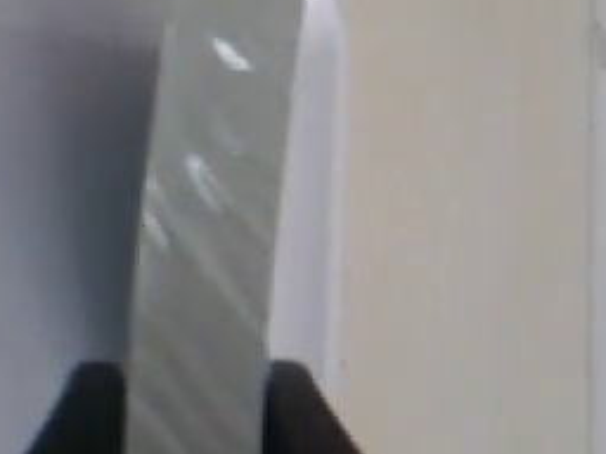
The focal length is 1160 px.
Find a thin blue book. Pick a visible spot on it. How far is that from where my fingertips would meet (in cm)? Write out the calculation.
Where the fingertips would meet: at (189, 450), depth ≈ 12.0 cm
Thin blue book: at (214, 166), depth ≈ 9.2 cm
Ahead = object depth - fingertip depth = 9.2 - 12.0 = -2.8 cm
Right of the fingertips ≈ 0.2 cm
Down from the fingertips ≈ -3.0 cm
Total distance = sqrt(ahead^2 + right^2 + down^2) = sqrt((-2.8)^2 + 0.2^2 + (-3.0)^2) = 4.1 cm
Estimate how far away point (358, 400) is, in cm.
36.9
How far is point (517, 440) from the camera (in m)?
0.444
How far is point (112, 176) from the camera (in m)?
0.290
